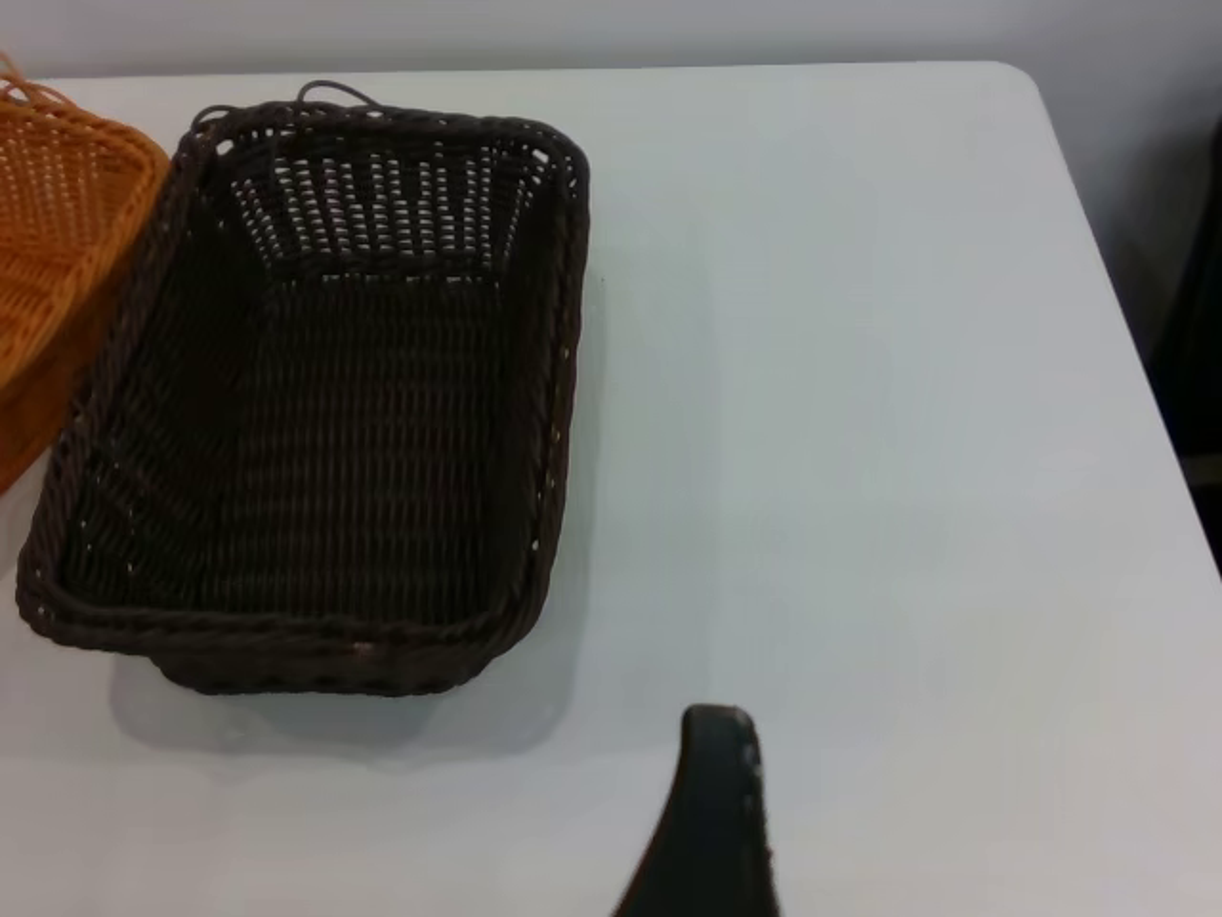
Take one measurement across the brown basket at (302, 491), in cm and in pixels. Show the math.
Real span ≈ 21.0 cm
Edges: (97, 360), (566, 440)
Span in pixels = √((566 - 97)² + (440 - 360)²) = 476 px
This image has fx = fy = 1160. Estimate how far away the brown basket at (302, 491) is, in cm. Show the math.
Depth = focal length · real span / span in pixels = 1160 · 21.0 / 476 = 51.2 cm
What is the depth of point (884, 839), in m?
0.470
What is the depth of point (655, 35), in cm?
76.8
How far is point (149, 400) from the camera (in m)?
0.528
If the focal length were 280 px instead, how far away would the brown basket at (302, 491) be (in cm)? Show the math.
Depth = focal length · real span / span in pixels = 280 · 21.0 / 476 = 12.4 cm
